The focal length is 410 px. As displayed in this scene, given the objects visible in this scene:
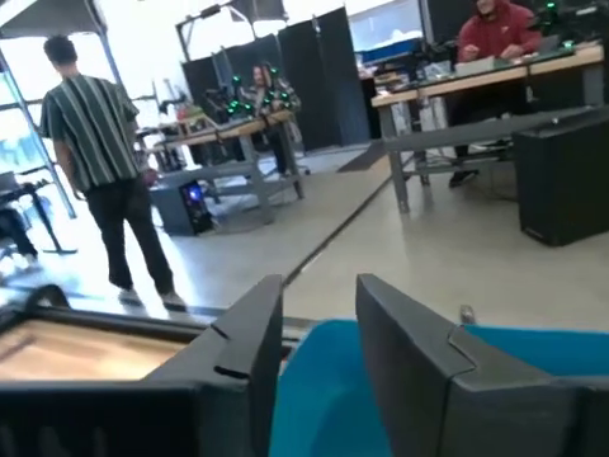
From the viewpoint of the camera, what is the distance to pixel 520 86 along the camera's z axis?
7.899 feet

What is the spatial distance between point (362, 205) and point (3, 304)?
2.971m

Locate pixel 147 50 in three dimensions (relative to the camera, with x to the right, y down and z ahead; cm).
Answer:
(-198.7, -226.0, 515.6)

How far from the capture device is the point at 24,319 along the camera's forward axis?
686 mm

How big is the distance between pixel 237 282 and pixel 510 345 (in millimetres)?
2464

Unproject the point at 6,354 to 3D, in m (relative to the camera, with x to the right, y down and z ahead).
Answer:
(-0.431, 0.183, 0.580)

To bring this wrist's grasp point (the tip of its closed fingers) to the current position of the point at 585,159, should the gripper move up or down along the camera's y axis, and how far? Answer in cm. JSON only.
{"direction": "up", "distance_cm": 33.9}

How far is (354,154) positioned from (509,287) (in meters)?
3.582

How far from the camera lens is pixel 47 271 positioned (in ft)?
13.135

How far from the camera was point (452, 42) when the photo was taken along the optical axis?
2668 mm

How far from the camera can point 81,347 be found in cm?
54.9

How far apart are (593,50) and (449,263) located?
50.50 inches

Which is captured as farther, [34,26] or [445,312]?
[34,26]

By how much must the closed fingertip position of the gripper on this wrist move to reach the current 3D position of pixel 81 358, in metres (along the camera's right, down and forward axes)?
(-0.293, 0.149, 0.411)

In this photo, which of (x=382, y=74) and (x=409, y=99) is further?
(x=382, y=74)

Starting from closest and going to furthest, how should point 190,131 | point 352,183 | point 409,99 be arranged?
point 409,99 → point 190,131 → point 352,183

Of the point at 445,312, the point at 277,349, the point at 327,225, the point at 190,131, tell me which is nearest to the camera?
the point at 277,349

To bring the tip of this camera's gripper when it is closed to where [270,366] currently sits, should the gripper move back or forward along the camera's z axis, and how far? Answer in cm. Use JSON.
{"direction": "back", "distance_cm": 3.2}

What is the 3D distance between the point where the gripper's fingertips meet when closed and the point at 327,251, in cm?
267.9

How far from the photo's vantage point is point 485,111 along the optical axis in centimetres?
257.4

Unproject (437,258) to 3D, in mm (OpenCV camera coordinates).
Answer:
(728, 164, 2307)

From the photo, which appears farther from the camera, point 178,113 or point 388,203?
point 178,113

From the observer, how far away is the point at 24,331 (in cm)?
64.2

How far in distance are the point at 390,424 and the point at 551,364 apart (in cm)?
25.0

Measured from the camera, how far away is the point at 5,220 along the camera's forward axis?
420.8 centimetres

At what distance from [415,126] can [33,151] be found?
4.605 metres

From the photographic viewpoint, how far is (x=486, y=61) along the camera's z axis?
239.7 cm
